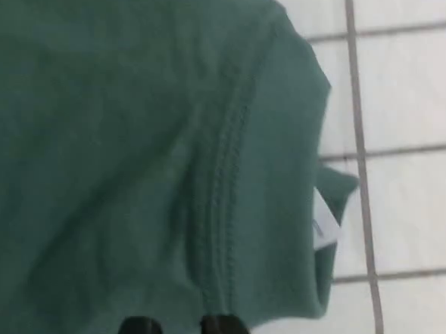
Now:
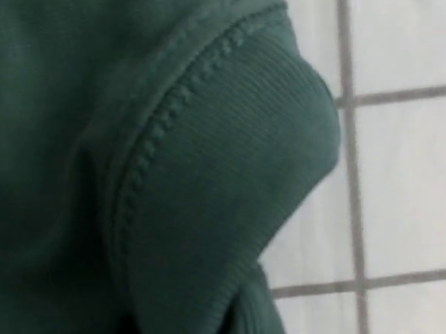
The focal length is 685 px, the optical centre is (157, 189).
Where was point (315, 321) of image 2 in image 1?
hidden
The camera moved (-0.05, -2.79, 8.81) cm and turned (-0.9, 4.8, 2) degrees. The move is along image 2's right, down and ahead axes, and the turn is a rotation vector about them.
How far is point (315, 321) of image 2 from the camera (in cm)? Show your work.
Same point in image 1: hidden, so can't triangulate
Estimated depth ≈ 19.6 cm
